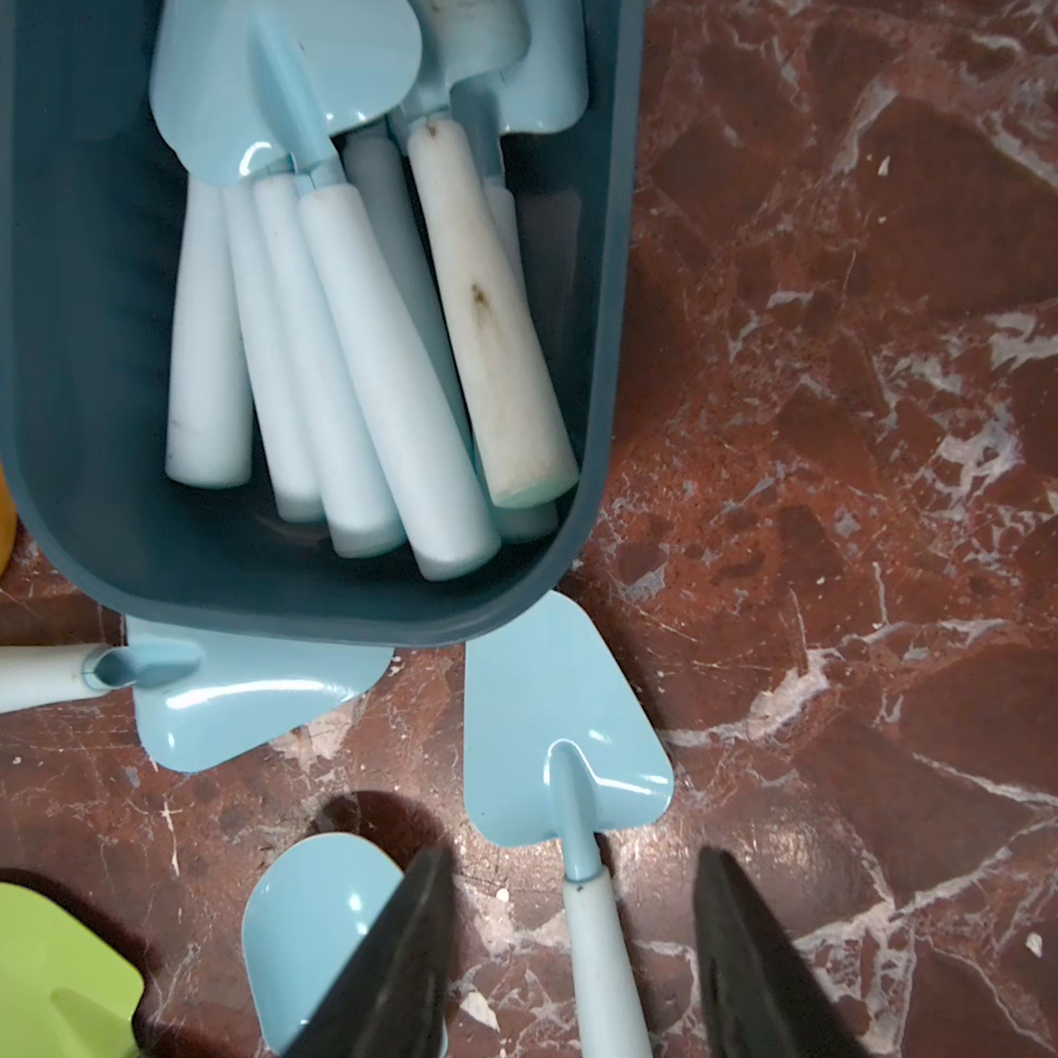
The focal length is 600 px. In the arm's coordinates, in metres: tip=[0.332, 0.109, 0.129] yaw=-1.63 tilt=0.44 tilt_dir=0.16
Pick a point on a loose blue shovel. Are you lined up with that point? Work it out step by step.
Loose blue shovel: at (566, 733)
Going straight down, the gripper lands at: (609, 677)
Offset right in the picture ~ -0.015 m
Offset up in the picture ~ -0.021 m
Picture right, in the arm's axes = (cos(yaw), sin(yaw)) = (cos(-1.63), sin(-1.63)) = (-0.059, -0.998)
Picture up, in the arm's axes = (-sin(yaw), cos(yaw)) = (0.998, -0.059)
Move = offset right * picture right + offset up * picture up = -0.015 * (-0.059, -0.998) + (-0.021) * (0.998, -0.059) = (-0.020, 0.016) m
New position = tip + move = (0.332, 0.109) + (-0.020, 0.016) = (0.312, 0.125) m
Distance to move = sqrt((-0.020)**2 + 0.016**2) = 0.026 m
Lined up (within 0.02 m)? 0.026 >= 0.02, so no
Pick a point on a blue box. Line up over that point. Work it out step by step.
Blue box: at (82, 546)
Going straight down, the gripper lands at: (609, 677)
Offset right in the picture ~ -0.144 m
Offset up in the picture ~ 0.043 m
Picture right, in the arm's axes = (cos(yaw), sin(yaw)) = (cos(-1.63), sin(-1.63)) = (-0.059, -0.998)
Picture up, in the arm's axes = (-sin(yaw), cos(yaw)) = (0.998, -0.059)
Move = offset right * picture right + offset up * picture up = -0.144 * (-0.059, -0.998) + 0.043 * (0.998, -0.059) = (0.051, 0.141) m
New position = tip + move = (0.332, 0.109) + (0.051, 0.141) = (0.383, 0.250) m
Distance to move = sqrt(0.051**2 + 0.141**2) = 0.150 m
Already lined up (within 0.02 m)? 0.150 >= 0.02, so no
